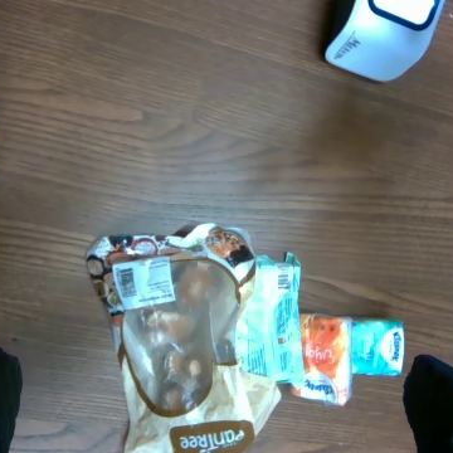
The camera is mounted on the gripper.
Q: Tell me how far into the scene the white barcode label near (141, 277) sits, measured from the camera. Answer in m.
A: 0.338
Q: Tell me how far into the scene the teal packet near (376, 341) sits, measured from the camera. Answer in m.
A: 0.400
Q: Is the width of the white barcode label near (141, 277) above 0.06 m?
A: No.
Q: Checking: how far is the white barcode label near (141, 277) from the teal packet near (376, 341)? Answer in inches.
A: 9.4
